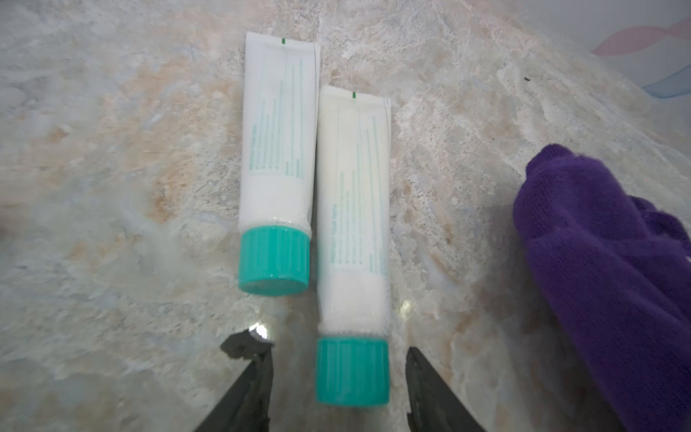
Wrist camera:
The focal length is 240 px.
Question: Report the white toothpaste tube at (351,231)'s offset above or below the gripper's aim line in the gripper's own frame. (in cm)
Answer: up: 3

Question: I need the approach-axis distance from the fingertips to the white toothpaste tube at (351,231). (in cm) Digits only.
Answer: 3

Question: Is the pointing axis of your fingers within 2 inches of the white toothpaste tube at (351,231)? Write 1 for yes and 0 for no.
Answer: 1

